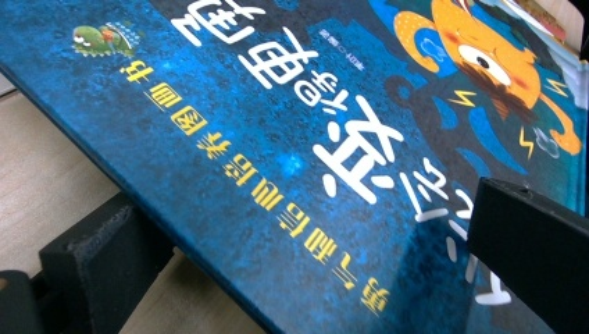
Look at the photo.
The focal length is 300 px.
**Depth to the cover seen at 278,105, please.**
3.8 inches

**Depth to the point at 156,45, please.**
3.5 inches

**Depth to the point at 268,233, please.**
3.0 inches

**Depth to the point at 129,288, please.**
2.6 inches

**Depth to the point at 382,152, please.**
4.1 inches

**Depth to the point at 110,92, please.**
3.0 inches

